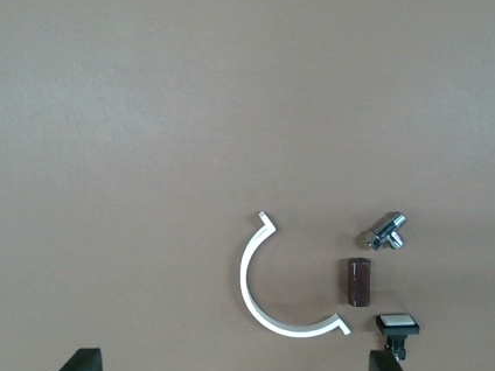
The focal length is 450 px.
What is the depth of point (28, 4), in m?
0.557
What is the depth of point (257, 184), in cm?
59.8
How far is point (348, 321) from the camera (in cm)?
62.5
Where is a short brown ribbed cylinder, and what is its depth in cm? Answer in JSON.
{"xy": [357, 264], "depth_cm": 59.3}
